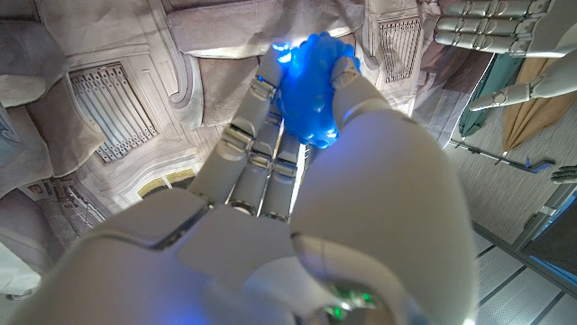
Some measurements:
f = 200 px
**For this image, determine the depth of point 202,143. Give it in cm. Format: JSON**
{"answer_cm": 59.5}

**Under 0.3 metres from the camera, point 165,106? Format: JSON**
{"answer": false}

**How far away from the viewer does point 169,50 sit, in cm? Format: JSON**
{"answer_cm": 43.9}

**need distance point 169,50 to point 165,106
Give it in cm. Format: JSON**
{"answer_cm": 13.0}

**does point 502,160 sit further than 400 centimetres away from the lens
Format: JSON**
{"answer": false}

